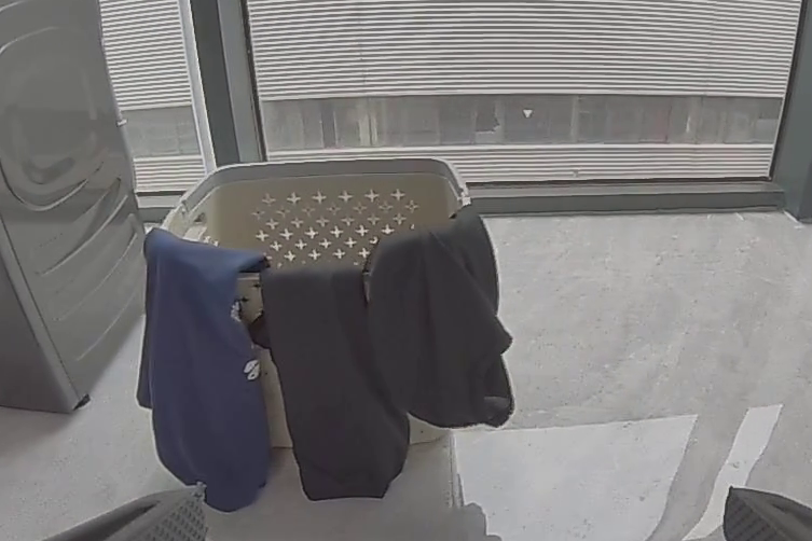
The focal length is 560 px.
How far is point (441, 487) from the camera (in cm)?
71.1
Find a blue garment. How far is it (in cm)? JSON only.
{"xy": [201, 388], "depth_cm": 60.4}
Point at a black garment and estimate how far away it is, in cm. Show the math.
Position in the image: (438, 331)
Edge pixels: (372, 339), (496, 314)
Size in the image = sqrt((496 - 372)^2 + (339 - 314)^2) = 126 px
Physical size: about 14.0 cm
Distance = focal length * physical size / size in the image = 560 * 14.0 / 126 = 62.2 cm
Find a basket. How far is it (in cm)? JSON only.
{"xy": [287, 210], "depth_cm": 84.5}
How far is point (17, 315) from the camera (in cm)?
68.4
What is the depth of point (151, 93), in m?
1.31
